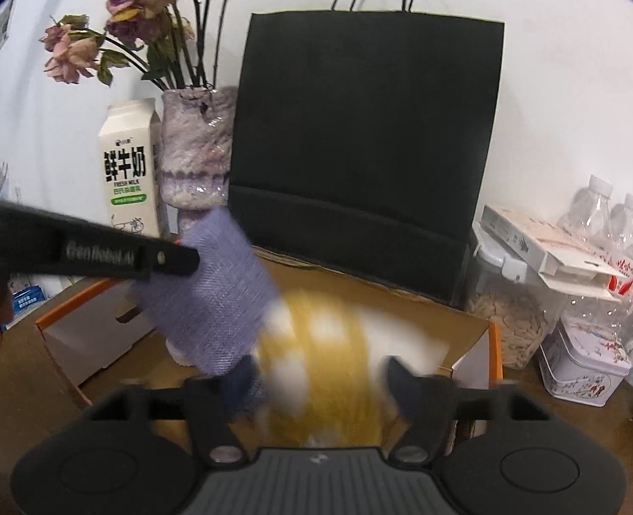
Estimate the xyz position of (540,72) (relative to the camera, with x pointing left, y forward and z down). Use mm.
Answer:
(-254, 247, -223)

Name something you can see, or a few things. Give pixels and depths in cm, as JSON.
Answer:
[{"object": "white tin", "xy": [582, 368], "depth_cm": 21.8}, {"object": "seed jar", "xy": [510, 321], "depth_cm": 26.3}]

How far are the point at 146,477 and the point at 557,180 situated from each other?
0.427 m

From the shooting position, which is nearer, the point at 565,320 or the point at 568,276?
the point at 568,276

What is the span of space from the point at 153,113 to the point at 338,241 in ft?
0.927

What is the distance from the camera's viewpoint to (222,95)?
29.8 cm

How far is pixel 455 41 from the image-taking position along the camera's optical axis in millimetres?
191

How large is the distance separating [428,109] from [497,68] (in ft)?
0.232

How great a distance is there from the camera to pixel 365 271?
306mm

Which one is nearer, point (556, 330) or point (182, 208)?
point (556, 330)

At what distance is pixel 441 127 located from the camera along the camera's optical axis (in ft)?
0.740

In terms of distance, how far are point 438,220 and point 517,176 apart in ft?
0.516

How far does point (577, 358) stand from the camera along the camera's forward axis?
22.1cm

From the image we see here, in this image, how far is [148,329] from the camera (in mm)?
282

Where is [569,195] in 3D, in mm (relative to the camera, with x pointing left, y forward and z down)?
(-306, 286, -85)

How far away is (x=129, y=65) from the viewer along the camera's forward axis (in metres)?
0.285

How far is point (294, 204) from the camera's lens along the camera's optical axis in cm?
31.4

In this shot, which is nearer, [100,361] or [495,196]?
[100,361]
